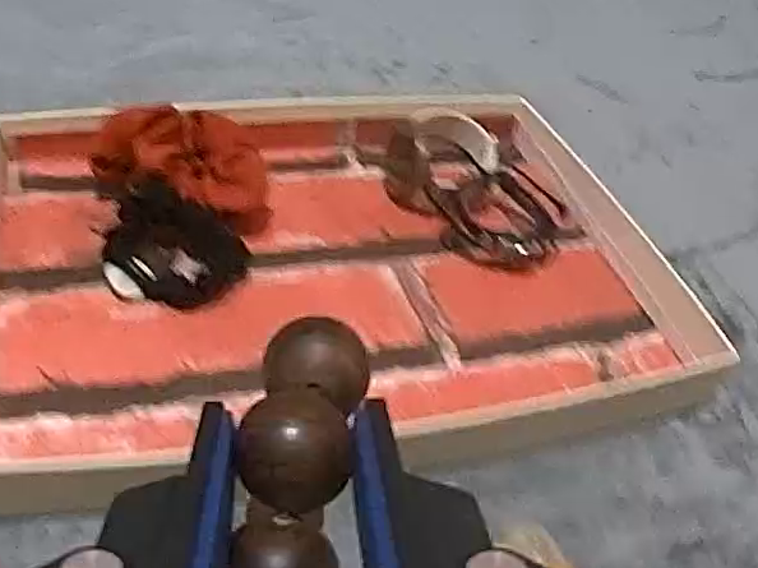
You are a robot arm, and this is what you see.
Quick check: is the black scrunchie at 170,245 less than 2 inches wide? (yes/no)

no

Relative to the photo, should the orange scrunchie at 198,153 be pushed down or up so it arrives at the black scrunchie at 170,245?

down

